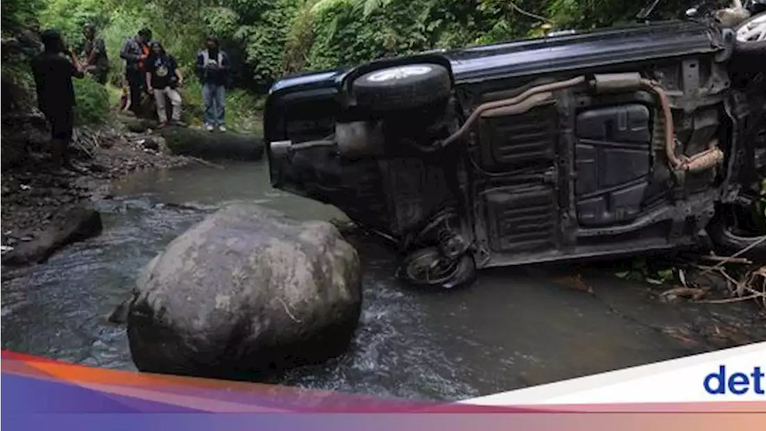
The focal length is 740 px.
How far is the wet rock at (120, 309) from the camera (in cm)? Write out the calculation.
Edges: (130, 295), (119, 324)
Actual size ≈ 16.3 cm
Size in the image = √((130 - 119)² + (324 - 295)²) = 31 px
Distance = focal length · actual size / size in the image = 740 · 16.3 / 31 = 389.1 cm
